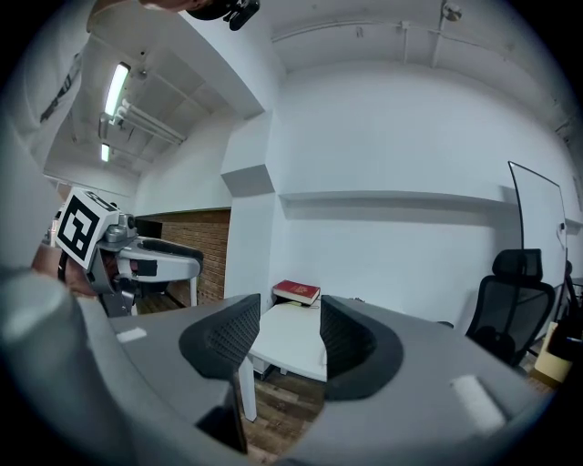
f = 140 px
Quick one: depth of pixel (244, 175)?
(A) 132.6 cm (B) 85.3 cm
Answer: B
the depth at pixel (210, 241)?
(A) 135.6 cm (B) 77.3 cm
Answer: A
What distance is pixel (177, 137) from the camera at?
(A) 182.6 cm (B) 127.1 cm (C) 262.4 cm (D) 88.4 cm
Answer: A
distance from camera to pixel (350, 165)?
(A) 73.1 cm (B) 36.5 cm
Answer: A
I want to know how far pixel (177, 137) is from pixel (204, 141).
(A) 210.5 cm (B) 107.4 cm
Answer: B
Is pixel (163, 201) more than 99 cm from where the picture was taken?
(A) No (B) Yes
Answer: B
